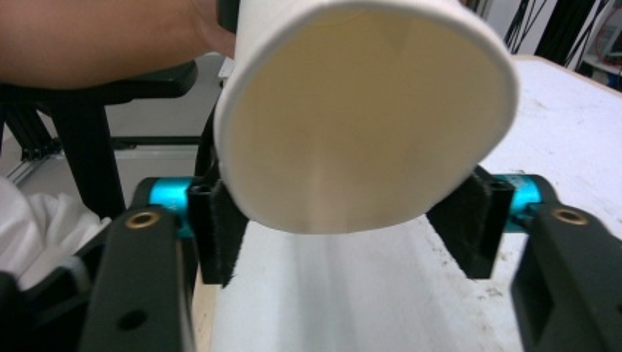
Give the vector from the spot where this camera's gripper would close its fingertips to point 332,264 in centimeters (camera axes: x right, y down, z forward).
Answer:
(0.5, 5.0, 8.9)

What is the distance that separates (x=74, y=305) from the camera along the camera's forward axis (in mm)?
61

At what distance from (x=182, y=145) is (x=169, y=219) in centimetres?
168.3

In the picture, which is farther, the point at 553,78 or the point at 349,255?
the point at 553,78

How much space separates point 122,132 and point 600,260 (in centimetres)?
199.2

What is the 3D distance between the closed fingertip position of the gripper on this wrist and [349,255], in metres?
0.107

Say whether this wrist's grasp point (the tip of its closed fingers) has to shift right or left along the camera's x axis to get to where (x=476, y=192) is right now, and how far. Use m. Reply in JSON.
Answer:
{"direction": "right", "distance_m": 0.036}

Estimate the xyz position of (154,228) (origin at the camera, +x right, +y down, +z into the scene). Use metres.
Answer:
(-0.034, 0.012, 0.070)

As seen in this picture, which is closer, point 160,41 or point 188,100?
point 160,41

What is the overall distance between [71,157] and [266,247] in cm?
32.8

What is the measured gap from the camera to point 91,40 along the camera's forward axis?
0.282m

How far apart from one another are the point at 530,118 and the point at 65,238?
1.680ft

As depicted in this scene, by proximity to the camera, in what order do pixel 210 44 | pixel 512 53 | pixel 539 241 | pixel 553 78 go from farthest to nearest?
pixel 512 53 > pixel 553 78 > pixel 210 44 > pixel 539 241

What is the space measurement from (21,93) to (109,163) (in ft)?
0.369

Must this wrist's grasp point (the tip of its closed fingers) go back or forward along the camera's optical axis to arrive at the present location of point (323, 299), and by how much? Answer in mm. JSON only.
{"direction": "forward", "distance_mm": 70}

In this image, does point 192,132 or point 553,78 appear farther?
point 192,132

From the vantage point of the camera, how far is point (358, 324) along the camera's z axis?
0.171 m

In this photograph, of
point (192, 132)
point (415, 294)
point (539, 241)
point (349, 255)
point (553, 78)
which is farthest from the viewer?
point (192, 132)

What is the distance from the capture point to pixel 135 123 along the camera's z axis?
1.808 meters

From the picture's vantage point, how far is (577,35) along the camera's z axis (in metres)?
1.181

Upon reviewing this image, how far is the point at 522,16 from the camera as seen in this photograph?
1.088 metres

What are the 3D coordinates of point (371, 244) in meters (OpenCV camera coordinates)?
(0.041, 0.047, 0.216)

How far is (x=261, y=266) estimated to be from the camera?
0.200 m

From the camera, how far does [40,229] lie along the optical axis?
27.1 cm

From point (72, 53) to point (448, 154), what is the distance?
341 mm

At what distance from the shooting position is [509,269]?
0.201 meters

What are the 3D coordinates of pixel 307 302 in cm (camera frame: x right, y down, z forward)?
(-0.2, 7.2, 18.1)
